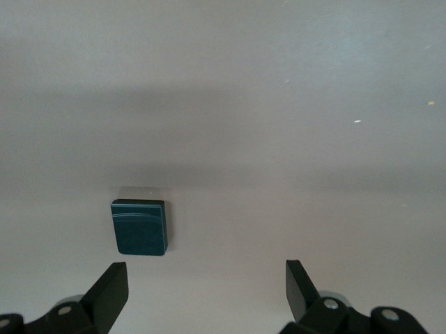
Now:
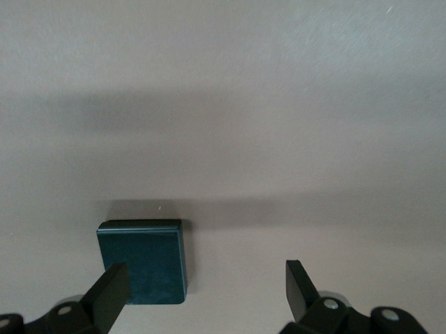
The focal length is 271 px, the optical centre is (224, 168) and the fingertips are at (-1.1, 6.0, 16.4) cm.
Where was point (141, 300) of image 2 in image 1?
[134, 251]
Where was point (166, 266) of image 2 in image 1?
[153, 230]
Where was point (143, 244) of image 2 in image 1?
[139, 214]
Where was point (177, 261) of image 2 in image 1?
[160, 227]
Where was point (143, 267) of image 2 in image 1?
[139, 229]
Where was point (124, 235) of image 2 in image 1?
[128, 207]
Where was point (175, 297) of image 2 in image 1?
[158, 251]
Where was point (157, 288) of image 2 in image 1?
[146, 244]
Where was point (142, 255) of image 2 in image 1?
[138, 221]
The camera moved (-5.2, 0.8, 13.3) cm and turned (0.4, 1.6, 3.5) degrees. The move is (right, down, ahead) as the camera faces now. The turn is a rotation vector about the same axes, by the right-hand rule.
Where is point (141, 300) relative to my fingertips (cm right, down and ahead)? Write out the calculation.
In image 1: (134, 251)
Lens distortion: small
Without the rotation = (134, 251) rotated by (-0.4, -1.6, -3.5) degrees = (131, 260)
Shift in y = 260 − 300 = -40 px
Pixels from centre = 260 − 168 = 92 px
Depth = (focal length × move down − pixels from centre × move ahead) ÷ shift = (271 × 0.8 − 92 × 13.3) ÷ (-40) = (216.8 − 1223.6) ÷ (-40) = -1006.8 ÷ (-40) = 25.2 cm
Right of the camera ≈ -7.9 cm
Down from the camera ≈ 12.5 cm
From the fingertips = (right, down, depth) − fingertips = (-7.9, 12.5, 25.2) − (-1.1, 6.0, 16.4) = (-6.8, 6.5, 8.8) cm
If I closed now, would that point be between the fingertips? no
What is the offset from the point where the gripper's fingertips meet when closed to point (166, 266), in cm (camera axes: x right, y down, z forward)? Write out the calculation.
In image 1: (153, 230)
Lens distortion: small
Without the rotation = (153, 230) rotated by (-0.4, -1.6, -3.5) degrees = (149, 237)
Shift in y = 237 − 266 = -29 px
Pixels from centre = 237 − 168 = 69 px
Depth = (focal length × move down − pixels from centre × move ahead) ÷ shift = (271 × 0.8 − 69 × 13.3) ÷ (-29) = (216.8 − 917.7) ÷ (-29) = -700.9 ÷ (-29) = 24.2 cm
Right of the camera ≈ -5.3 cm
Down from the camera ≈ 8.9 cm
From the fingertips = (right, down, depth) − fingertips = (-5.3, 8.9, 24.2) − (-1.1, 6.0, 16.4) = (-4.2, 2.9, 7.8) cm
If I closed now, would that point be between the fingertips? no
